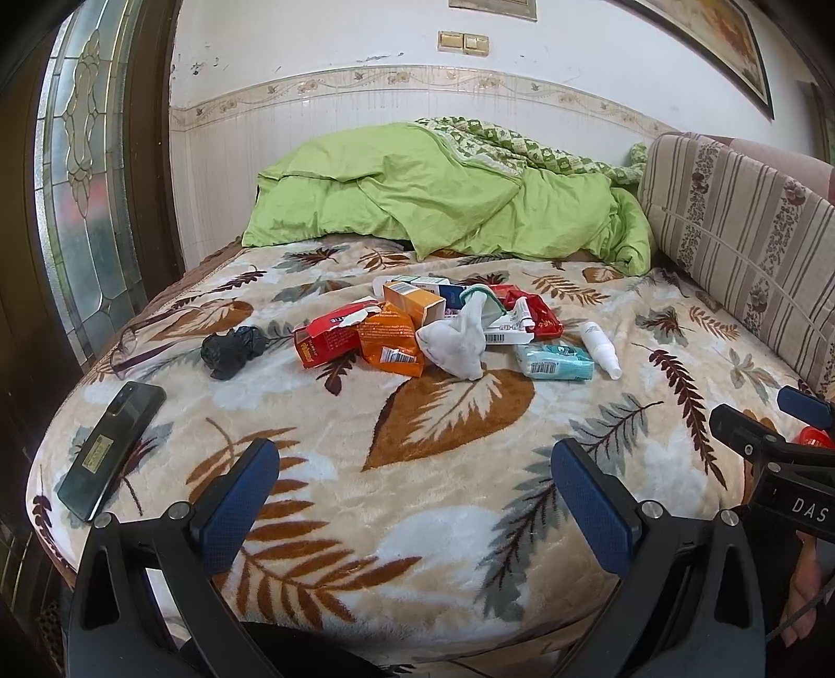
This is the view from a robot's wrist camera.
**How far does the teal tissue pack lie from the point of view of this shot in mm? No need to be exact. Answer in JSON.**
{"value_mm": 287}

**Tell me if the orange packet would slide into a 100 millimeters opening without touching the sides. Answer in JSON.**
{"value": true}

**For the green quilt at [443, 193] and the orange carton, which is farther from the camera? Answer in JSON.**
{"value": "green quilt"}

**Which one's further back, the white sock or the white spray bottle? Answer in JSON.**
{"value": "white spray bottle"}

